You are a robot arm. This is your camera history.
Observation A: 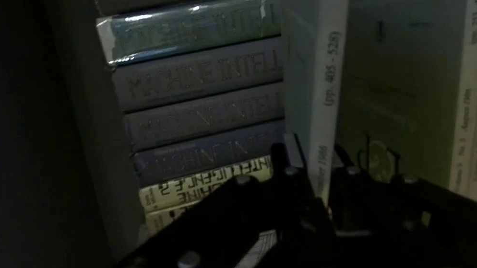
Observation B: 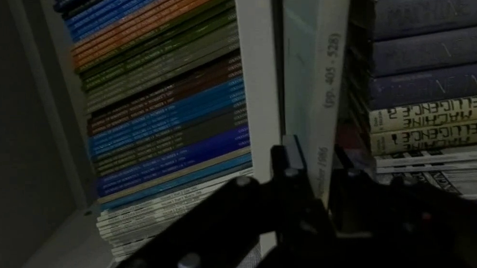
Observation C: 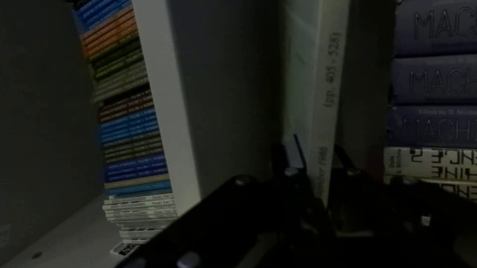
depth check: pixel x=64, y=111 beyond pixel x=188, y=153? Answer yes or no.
yes
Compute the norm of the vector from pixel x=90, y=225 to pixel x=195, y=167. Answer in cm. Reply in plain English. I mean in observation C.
46 cm
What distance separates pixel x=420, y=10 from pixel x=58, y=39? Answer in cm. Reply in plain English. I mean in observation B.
Around 55 cm, point to point.
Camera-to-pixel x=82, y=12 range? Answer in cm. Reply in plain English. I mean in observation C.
Looks like 38 cm.
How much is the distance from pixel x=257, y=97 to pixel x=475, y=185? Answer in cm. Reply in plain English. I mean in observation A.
~19 cm
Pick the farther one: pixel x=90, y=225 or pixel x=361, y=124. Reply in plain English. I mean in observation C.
That would be pixel x=90, y=225.
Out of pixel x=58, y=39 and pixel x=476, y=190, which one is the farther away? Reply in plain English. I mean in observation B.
Pixel x=58, y=39 is the more distant one.
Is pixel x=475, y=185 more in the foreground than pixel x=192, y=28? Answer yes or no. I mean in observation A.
yes
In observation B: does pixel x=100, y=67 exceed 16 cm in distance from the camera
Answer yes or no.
yes
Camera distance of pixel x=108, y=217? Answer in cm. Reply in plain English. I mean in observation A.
Its depth is about 52 cm.
